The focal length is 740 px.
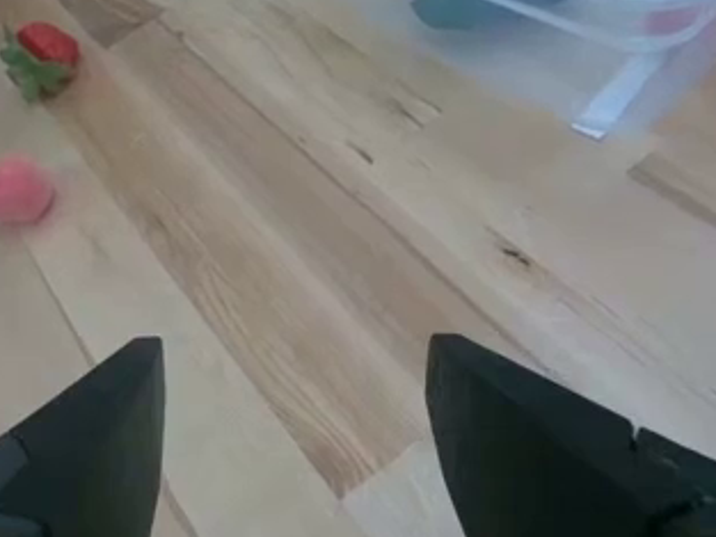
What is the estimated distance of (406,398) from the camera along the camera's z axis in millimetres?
257

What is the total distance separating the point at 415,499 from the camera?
0.785ft

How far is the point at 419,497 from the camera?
240 millimetres

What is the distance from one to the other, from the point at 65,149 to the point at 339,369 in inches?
7.15

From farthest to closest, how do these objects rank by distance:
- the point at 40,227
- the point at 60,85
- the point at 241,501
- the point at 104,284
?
1. the point at 60,85
2. the point at 40,227
3. the point at 104,284
4. the point at 241,501

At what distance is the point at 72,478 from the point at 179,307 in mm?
230

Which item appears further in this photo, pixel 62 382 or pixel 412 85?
pixel 412 85

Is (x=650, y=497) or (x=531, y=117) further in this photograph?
(x=531, y=117)

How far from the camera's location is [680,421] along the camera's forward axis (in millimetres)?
243

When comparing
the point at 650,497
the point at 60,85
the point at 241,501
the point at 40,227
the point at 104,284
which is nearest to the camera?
the point at 650,497

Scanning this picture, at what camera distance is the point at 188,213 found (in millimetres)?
311

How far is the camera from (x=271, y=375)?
26.7cm

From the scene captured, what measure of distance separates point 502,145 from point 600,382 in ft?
0.337

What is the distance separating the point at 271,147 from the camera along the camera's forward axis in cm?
32.4

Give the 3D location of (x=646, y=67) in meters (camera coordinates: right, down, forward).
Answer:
(0.093, -0.067, 0.261)

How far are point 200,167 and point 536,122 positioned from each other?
141 millimetres

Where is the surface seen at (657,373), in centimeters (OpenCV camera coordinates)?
(9.1, 3.2, 25.1)

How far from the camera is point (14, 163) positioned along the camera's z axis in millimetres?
313

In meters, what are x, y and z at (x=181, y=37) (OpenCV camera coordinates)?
(-0.091, -0.120, 0.372)

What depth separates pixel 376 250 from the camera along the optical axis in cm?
28.9

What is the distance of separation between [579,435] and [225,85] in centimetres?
30.2

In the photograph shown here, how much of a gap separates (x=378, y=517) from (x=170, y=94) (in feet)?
0.721

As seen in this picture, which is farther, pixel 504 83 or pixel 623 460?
pixel 504 83
